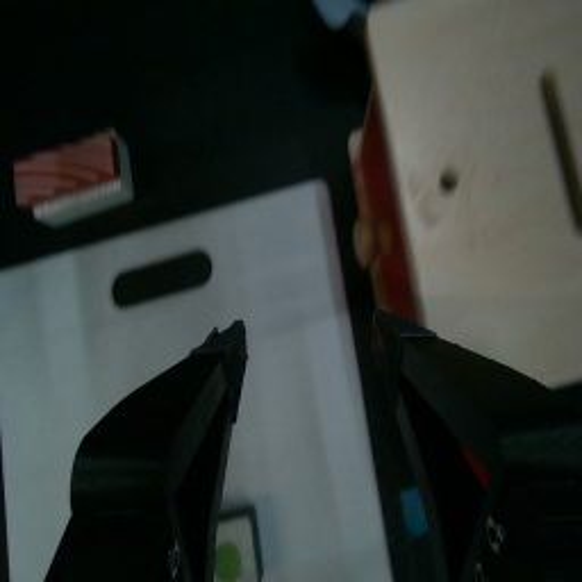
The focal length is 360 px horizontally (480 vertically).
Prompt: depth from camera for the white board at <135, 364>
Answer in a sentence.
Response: The estimated depth of the white board at <135, 364> from the camera is 26.8 cm.

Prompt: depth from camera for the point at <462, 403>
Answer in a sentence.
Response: The estimated depth of the point at <462, 403> from the camera is 8.3 cm.

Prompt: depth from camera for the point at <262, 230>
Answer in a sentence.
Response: The estimated depth of the point at <262, 230> from the camera is 27.9 cm.

